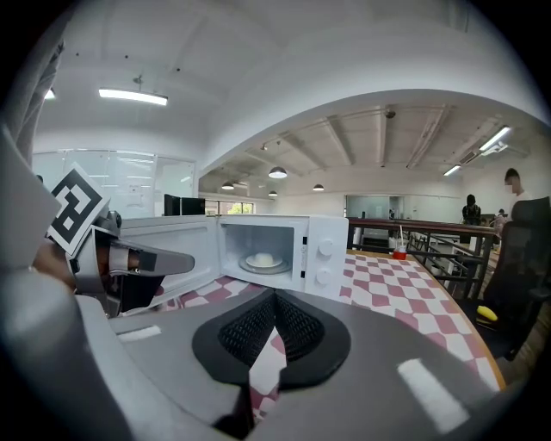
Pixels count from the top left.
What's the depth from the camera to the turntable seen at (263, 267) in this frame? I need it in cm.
48.4 cm
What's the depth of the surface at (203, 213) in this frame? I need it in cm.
180.5 cm
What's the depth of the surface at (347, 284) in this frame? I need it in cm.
44.7 cm
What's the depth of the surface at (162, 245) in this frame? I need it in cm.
29.8 cm
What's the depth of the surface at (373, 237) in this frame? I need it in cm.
462.8 cm
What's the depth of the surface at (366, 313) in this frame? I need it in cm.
6.2 cm
